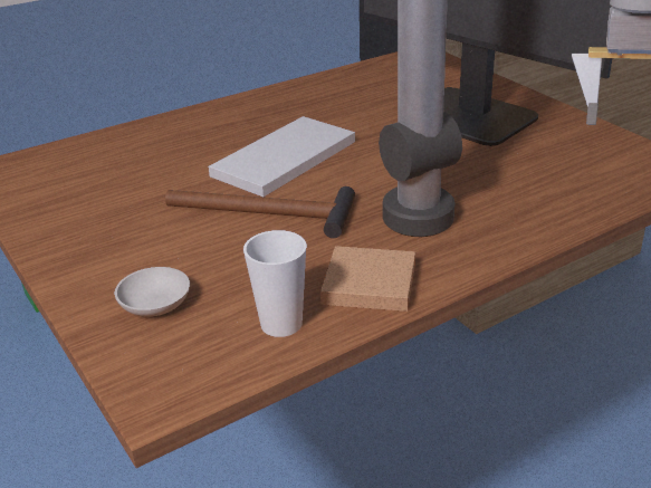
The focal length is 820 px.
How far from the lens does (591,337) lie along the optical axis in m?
2.283

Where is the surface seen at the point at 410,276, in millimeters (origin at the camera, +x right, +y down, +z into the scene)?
(111, 42, 1063)

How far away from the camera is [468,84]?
150.5 centimetres

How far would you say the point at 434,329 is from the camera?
2341mm

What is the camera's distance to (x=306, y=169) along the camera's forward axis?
1365 mm

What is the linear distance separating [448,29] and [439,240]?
0.488 m

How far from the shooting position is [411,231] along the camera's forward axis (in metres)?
1.177

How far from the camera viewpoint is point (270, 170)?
4.369ft

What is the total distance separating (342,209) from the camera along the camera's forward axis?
1209 mm

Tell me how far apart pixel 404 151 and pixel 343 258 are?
0.555 ft

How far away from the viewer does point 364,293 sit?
3.400 ft

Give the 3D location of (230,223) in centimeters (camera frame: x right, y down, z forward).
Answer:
(-14.2, -3.0, 123.4)

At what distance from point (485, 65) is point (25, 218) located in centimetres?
81.8

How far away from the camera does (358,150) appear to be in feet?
4.684

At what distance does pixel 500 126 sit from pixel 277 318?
67.9cm

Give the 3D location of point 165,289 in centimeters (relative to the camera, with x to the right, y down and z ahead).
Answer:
(-21.0, 6.0, 108.9)
